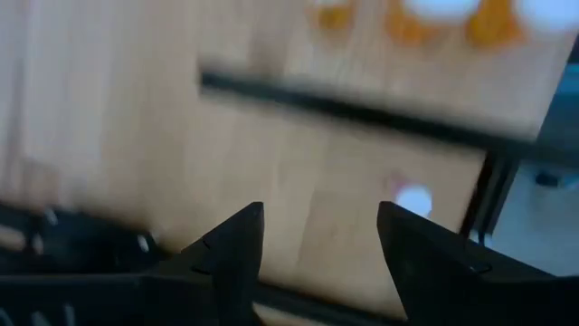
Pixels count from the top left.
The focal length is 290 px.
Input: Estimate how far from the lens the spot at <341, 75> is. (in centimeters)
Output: about 25.0 cm
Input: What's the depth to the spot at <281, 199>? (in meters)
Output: about 0.298 m
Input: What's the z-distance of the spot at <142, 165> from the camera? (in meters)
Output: about 0.313 m
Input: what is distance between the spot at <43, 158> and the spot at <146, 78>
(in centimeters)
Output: about 15.8 cm
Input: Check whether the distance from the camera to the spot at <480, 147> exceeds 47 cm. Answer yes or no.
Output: no
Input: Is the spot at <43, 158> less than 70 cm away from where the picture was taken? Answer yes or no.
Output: yes
